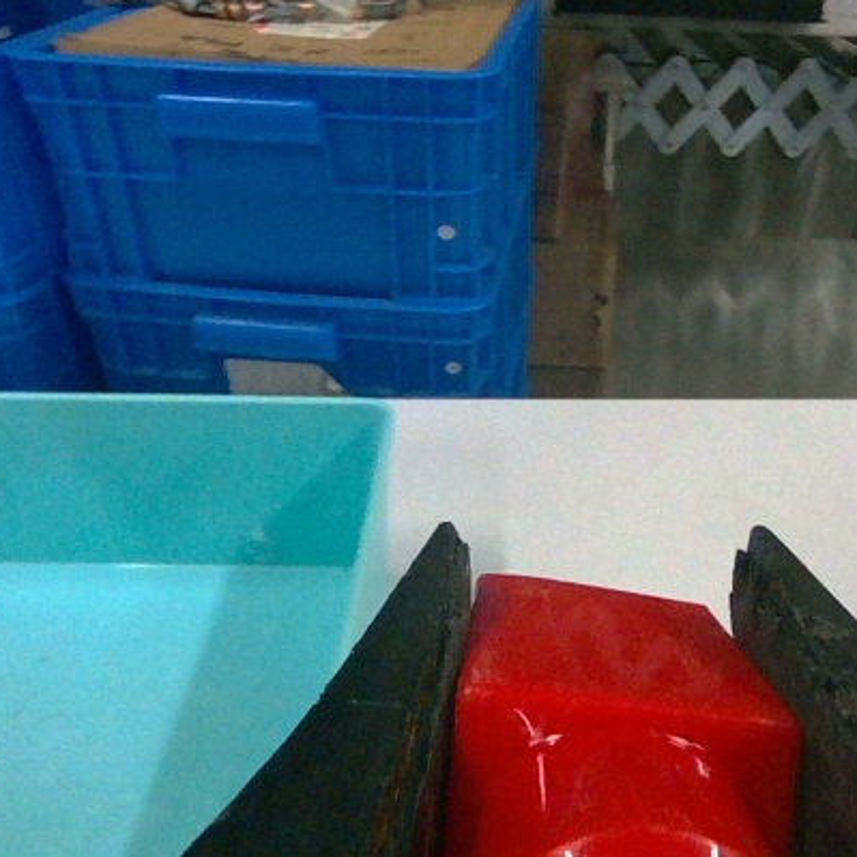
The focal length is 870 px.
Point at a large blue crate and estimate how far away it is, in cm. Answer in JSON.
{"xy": [215, 175], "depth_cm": 57.7}
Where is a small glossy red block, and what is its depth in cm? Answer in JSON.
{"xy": [621, 733], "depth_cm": 7.7}
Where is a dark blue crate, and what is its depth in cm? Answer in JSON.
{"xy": [20, 340], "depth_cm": 61.2}
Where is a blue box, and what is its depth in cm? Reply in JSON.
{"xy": [91, 600], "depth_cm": 42.0}
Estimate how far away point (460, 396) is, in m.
0.65
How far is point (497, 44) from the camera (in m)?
0.62
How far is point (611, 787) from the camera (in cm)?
7.2
